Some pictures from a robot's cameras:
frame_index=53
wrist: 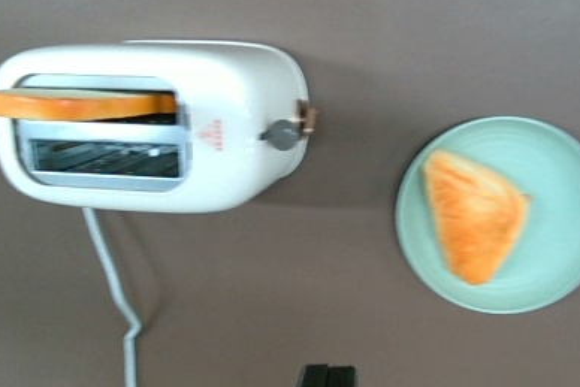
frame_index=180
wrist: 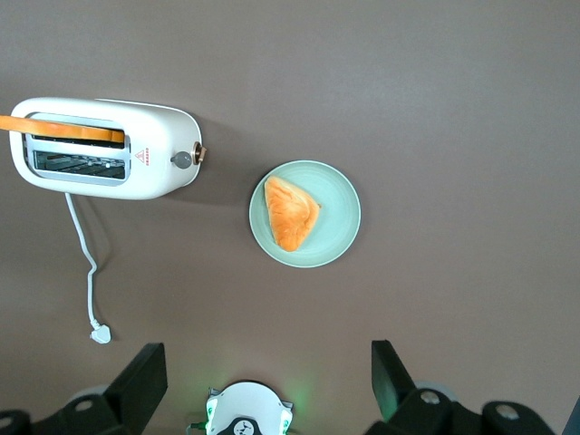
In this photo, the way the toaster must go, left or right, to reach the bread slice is right.
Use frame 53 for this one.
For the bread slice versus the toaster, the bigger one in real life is the toaster.
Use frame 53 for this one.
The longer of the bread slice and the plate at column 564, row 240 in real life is the plate.
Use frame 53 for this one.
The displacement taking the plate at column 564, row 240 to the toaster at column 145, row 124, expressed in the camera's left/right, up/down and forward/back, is 36 cm to the left, 10 cm up and 12 cm back.
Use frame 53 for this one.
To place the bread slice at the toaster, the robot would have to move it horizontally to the left in the image.
